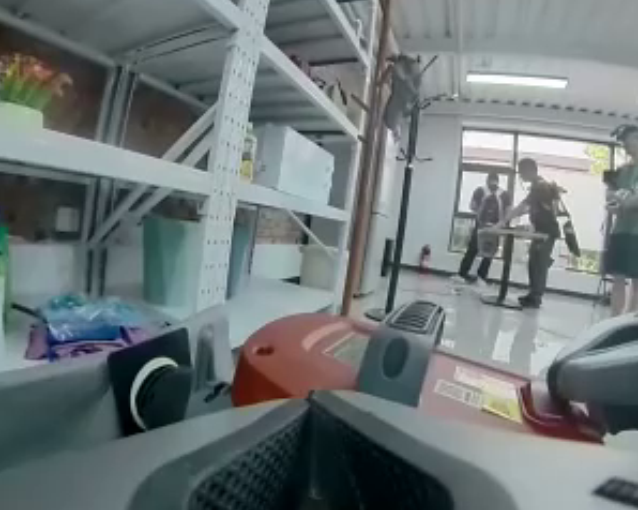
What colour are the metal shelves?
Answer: White
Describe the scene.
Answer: A bright room with a shiny floor has white metal shelving on the left, holding flowers, a white box-shaped item and other things. A red and grey appliance sits close to the camera. In the background, people stand near a small table by a window, and there is a dark coat stand.
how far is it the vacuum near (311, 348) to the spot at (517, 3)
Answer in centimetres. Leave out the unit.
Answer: 375
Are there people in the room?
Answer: Yes, there are people in the background.
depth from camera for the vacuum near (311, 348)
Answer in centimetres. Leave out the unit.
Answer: 22
